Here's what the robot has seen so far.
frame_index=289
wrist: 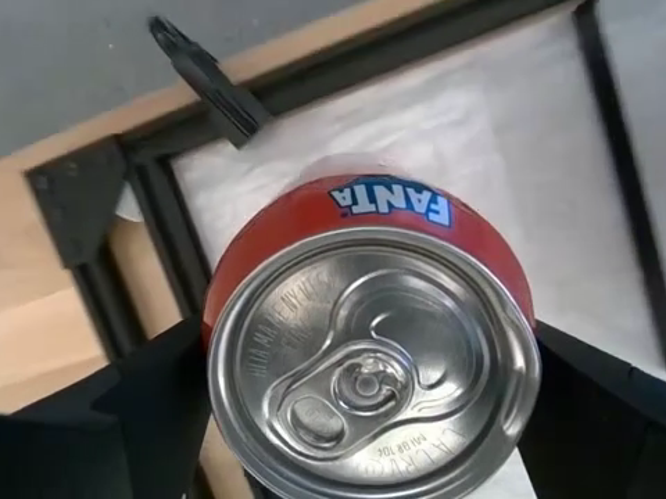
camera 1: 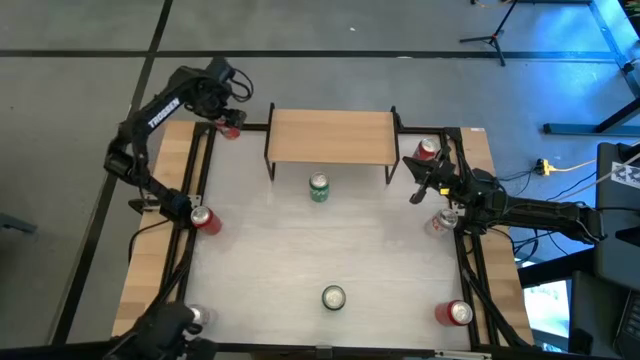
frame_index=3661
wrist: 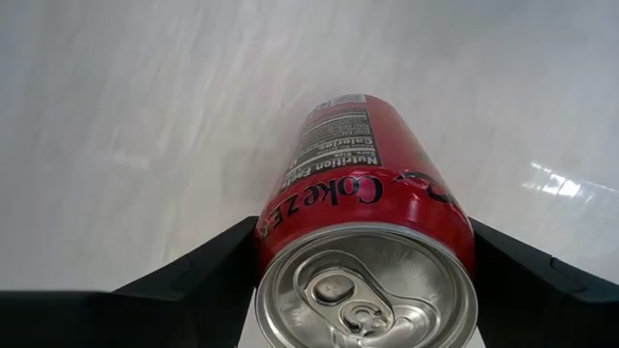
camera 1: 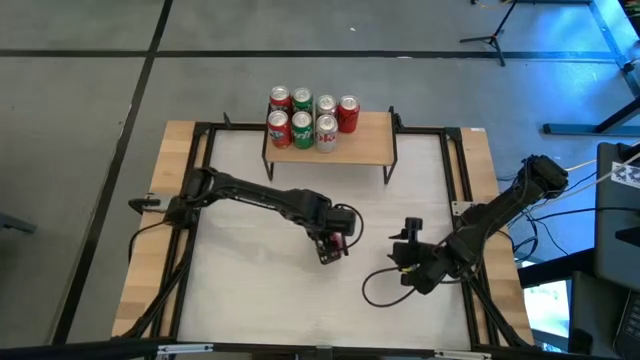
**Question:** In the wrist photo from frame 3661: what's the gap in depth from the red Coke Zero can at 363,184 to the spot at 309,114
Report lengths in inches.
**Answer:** 3.6 in

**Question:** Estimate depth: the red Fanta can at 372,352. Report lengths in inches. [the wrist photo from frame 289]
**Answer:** 2.9 in

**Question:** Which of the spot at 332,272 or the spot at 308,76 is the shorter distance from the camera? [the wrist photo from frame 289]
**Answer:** the spot at 332,272

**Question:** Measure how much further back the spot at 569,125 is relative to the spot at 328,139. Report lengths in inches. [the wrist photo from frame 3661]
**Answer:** 3.9 in

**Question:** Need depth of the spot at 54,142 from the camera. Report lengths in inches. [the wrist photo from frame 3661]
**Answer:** 6.9 in

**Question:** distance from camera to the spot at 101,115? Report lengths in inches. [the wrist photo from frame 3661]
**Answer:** 6.9 in

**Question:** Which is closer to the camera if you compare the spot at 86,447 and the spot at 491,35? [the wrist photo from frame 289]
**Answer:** the spot at 86,447

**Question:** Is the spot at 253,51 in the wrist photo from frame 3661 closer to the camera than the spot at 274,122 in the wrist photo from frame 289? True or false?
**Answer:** true

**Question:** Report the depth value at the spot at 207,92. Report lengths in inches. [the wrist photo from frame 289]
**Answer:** 8.5 in

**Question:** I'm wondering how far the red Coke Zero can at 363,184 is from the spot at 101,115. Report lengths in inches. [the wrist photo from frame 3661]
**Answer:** 6.7 in

